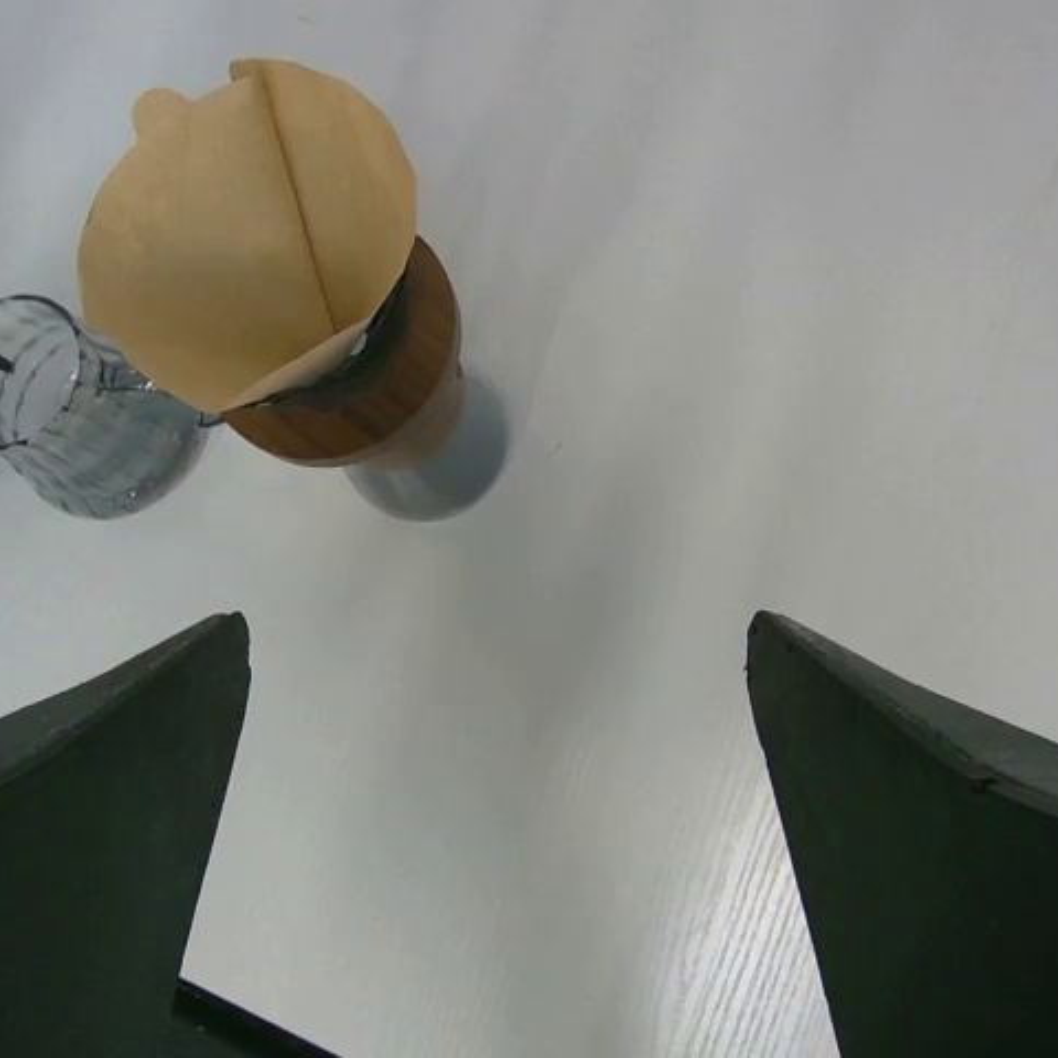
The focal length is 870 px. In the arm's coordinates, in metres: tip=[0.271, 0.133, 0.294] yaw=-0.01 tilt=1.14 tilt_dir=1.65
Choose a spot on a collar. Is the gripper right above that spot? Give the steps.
Collar: pixel (378, 382)
Where the gripper would land: (605, 708)
Gap right in the image ≈ -0.066 m
Gap up in the image ≈ 0.107 m
Image right, in the arm's axes = (cos(yaw), sin(yaw)) = (cos(-0.01), sin(-0.01)) = (1.000, -0.010)
Image up, in the arm's axes = (-sin(yaw), cos(yaw)) = (0.010, 1.000)
Move = gap right * image right + gap up * image up = -0.066 * (1.000, -0.010) + 0.107 * (0.010, 1.000) = (-0.065, 0.108) m
Target = tip + move = (0.271, 0.133) + (-0.065, 0.108) = (0.206, 0.241) m
Distance to move = sqrt((-0.065)^2 + 0.108^2) = 0.126 m
Lined up (within 0.02 m)? 0.126 >= 0.02, so no
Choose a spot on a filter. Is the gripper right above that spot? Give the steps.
Filter: pixel (252, 221)
Where the gripper would land: (605, 708)
Gap right in the image ≈ -0.098 m
Gap up in the image ≈ 0.150 m
Image right, in the arm's axes = (cos(yaw), sin(yaw)) = (cos(-0.01), sin(-0.01)) = (1.000, -0.010)
Image up, in the arm's axes = (-sin(yaw), cos(yaw)) = (0.010, 1.000)
Move = gap right * image right + gap up * image up = -0.098 * (1.000, -0.010) + 0.150 * (0.010, 1.000) = (-0.097, 0.151) m
Target = tip + move = (0.271, 0.133) + (-0.097, 0.151) = (0.174, 0.284) m
Distance to move = sqrt((-0.097)^2 + 0.151^2) = 0.179 m
Lined up (within 0.02 m)? 0.179 >= 0.02, so no
